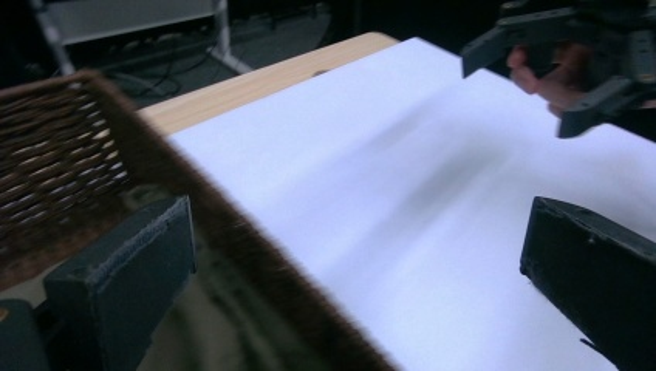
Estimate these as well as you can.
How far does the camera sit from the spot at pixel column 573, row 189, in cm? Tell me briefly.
42.1 centimetres or so.
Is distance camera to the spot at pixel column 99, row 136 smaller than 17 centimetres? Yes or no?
No.
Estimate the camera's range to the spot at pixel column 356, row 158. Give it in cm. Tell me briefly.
I'd estimate 40.6 centimetres.
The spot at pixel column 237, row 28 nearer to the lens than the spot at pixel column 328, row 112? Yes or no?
No.
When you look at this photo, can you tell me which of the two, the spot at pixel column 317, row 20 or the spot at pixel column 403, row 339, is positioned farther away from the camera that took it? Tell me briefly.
Probably the spot at pixel column 317, row 20.
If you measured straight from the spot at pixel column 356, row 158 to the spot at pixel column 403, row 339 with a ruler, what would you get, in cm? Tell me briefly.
approx 21.1 centimetres
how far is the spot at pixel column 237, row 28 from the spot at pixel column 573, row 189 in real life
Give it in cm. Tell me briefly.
My estimate is 223.9 centimetres.
